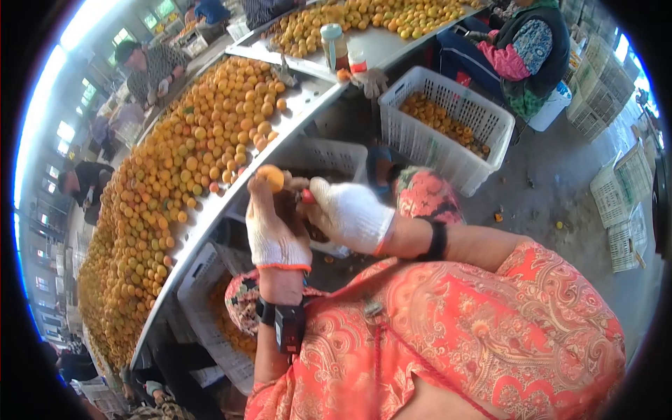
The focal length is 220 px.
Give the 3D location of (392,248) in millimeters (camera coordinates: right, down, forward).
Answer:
(60, 51, 254)

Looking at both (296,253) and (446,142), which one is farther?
(446,142)

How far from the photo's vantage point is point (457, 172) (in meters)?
0.785

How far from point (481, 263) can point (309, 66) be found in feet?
2.710

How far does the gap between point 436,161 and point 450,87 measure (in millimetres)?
370

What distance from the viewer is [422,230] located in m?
0.255

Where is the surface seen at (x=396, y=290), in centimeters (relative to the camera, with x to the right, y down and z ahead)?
(6.4, 10.0, 23.5)

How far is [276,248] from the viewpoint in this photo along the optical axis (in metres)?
0.239

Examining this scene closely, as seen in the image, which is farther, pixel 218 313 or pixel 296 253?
pixel 218 313

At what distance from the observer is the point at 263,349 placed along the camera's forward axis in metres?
0.242

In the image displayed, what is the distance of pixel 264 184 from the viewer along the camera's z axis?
0.243 m

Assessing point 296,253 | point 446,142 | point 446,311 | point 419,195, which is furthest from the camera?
point 446,142

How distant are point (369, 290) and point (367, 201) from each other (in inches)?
4.77

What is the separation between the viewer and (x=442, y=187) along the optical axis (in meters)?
0.458

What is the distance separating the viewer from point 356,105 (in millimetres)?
1192

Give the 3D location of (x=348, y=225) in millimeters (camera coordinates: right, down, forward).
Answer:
(6, 23, 253)

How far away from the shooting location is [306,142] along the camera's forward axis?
0.748 metres

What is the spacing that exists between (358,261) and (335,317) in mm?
636

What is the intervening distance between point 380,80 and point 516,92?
54.3 cm

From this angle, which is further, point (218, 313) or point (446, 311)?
point (218, 313)

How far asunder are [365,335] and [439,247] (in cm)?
14.3

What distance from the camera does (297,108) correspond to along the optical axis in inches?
25.66

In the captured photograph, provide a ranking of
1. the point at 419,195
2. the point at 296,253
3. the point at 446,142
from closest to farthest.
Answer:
1. the point at 296,253
2. the point at 419,195
3. the point at 446,142
